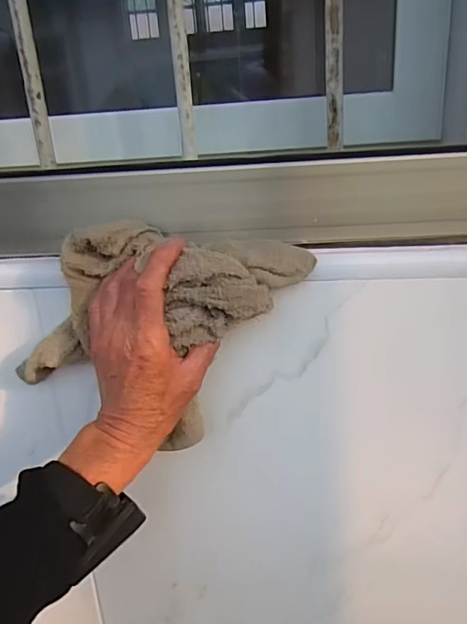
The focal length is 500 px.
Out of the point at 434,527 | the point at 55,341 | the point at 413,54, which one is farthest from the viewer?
the point at 413,54

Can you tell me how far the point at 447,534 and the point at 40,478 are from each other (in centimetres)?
36.8

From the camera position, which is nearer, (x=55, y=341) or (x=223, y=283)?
(x=223, y=283)

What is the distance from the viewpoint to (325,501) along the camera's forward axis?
1.540 feet

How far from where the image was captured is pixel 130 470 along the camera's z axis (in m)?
0.360

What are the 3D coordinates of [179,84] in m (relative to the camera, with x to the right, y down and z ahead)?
(-0.052, -0.221, 0.486)

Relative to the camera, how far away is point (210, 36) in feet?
2.198

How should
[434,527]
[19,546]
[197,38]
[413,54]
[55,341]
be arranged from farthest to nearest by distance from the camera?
[197,38] → [413,54] → [434,527] → [55,341] → [19,546]

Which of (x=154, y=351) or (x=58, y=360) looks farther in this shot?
(x=58, y=360)

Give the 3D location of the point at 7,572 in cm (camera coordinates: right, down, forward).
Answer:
(-13.7, 15.8, 30.3)

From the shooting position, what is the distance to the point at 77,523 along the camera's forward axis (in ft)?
1.066

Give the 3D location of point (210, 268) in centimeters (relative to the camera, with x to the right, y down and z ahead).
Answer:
(-1.6, -3.0, 34.6)

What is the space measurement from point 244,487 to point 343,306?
0.201 meters

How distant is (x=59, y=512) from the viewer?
1.060 ft

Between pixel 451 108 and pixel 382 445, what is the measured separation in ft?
1.189

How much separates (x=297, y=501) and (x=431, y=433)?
5.46 inches

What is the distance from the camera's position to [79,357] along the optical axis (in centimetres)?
41.3

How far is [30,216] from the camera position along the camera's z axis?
106.9 centimetres

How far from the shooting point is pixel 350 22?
1.723 ft

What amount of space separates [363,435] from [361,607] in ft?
0.654

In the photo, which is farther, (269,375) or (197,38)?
(197,38)

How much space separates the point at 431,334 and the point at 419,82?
290mm

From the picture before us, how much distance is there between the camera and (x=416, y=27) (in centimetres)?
51.2
